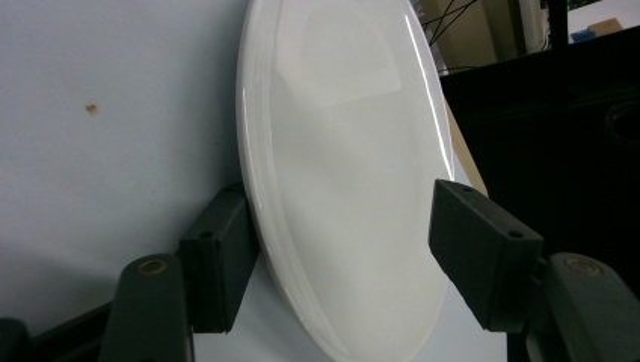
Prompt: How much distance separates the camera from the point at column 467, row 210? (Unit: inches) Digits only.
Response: 3.3

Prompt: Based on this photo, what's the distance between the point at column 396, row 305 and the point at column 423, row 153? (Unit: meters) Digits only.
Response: 0.114

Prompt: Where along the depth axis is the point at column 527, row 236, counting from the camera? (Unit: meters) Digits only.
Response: 0.069

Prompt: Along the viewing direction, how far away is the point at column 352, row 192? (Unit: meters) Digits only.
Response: 0.171

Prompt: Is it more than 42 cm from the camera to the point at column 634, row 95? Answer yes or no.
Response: yes

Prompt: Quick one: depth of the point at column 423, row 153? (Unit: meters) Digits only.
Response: 0.245

